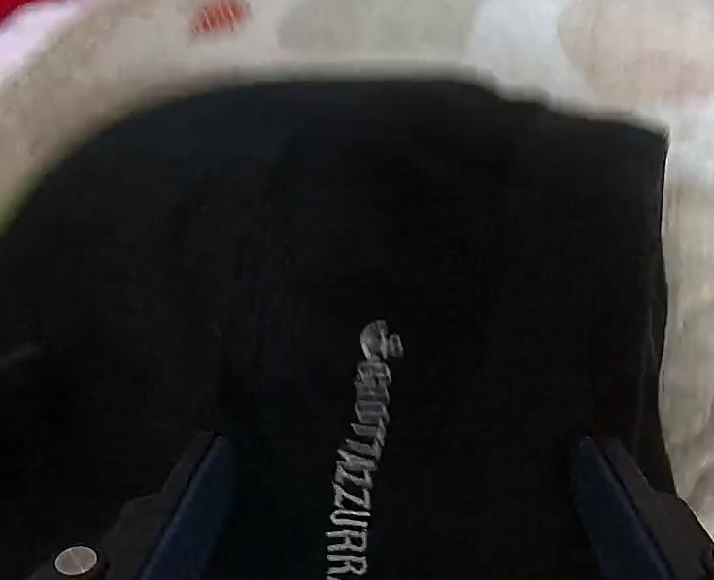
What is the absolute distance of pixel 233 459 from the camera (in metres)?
0.123

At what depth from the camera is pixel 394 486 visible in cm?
11.3

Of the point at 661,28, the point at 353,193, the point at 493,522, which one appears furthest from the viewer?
the point at 661,28

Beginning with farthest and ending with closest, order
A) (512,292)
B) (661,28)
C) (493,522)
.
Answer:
(661,28) > (512,292) > (493,522)

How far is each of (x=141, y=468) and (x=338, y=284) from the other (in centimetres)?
6.3

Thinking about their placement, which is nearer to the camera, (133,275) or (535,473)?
(535,473)

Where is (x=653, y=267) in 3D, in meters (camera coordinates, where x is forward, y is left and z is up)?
(0.121, -0.065, 0.005)

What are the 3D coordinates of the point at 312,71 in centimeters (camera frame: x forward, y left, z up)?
(29.4, 2.4, 11.2)

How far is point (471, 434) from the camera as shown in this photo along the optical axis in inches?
4.51

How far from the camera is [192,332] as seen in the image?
0.467 ft

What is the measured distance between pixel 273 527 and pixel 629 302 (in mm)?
87

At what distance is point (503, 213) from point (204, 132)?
0.322 ft

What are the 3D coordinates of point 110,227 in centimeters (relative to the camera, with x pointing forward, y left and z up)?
(16.2, 7.2, 1.8)

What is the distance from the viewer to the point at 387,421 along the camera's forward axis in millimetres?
123

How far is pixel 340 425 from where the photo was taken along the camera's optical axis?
0.124m

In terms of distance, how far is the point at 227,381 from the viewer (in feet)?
0.441

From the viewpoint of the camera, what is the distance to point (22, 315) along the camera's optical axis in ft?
0.486

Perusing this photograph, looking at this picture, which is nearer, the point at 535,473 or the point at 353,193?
the point at 535,473

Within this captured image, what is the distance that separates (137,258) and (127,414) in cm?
4.4

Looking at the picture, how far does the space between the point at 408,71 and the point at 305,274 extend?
6.69 inches

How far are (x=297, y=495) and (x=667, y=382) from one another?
0.100 meters

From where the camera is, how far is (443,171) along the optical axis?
143 millimetres
